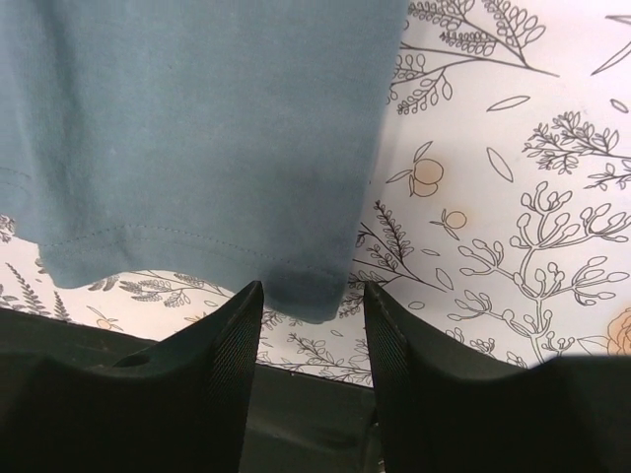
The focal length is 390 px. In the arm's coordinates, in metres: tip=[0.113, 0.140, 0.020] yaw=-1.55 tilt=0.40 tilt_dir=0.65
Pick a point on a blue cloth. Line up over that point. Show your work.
Blue cloth: pixel (191, 137)
Going straight down, the gripper lands at: (316, 279)
Gap right in the image ~ -0.043 m
Gap up in the image ~ 0.055 m
Image right, in the arm's axes = (cos(yaw), sin(yaw)) = (cos(-1.55), sin(-1.55)) = (0.021, -1.000)
Image up, in the arm's axes = (-sin(yaw), cos(yaw)) = (1.000, 0.021)
Move = gap right * image right + gap up * image up = -0.043 * (0.021, -1.000) + 0.055 * (1.000, 0.021) = (0.054, 0.044) m
New position = tip + move = (0.113, 0.140) + (0.054, 0.044) = (0.167, 0.184) m
Distance to move = sqrt(0.054**2 + 0.044**2) = 0.070 m
Lined up to begin with (within 0.02 m)? 0.070 >= 0.02, so no
